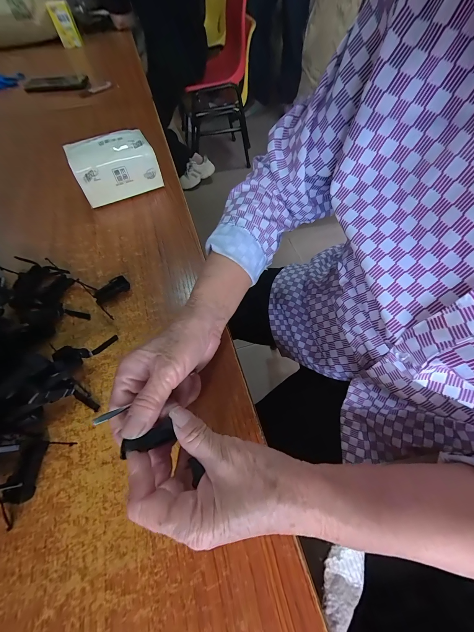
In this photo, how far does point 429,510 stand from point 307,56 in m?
2.244

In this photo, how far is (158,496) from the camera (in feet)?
0.516

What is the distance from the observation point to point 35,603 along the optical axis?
187 millimetres

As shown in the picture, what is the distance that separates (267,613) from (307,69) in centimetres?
237.3

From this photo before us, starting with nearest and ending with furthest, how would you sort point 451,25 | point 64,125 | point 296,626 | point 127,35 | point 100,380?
point 451,25, point 296,626, point 100,380, point 64,125, point 127,35

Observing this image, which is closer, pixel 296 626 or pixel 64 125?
pixel 296 626

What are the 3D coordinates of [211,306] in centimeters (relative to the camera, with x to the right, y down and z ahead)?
(-2.6, -0.9, 23.8)

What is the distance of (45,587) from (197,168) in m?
1.534

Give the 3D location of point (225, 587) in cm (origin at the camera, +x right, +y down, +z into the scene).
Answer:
(-0.9, 21.4, 18.9)

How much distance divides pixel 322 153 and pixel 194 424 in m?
0.269

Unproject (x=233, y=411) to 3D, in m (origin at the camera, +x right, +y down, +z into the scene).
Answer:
(-0.004, 0.103, 0.260)

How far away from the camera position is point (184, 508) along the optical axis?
0.503 feet

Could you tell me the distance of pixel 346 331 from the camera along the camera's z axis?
0.300 metres

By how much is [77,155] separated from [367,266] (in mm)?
452

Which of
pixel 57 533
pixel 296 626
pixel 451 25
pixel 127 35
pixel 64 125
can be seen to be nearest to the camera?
pixel 451 25

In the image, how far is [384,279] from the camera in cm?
20.7

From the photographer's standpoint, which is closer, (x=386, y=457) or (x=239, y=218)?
(x=239, y=218)

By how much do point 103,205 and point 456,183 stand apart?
48.2 cm

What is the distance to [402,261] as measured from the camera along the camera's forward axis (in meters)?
0.204

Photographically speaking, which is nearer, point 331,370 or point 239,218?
point 239,218

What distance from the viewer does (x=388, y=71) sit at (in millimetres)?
157

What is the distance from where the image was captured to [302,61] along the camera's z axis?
4.970 ft

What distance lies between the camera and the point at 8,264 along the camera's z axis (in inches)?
13.57
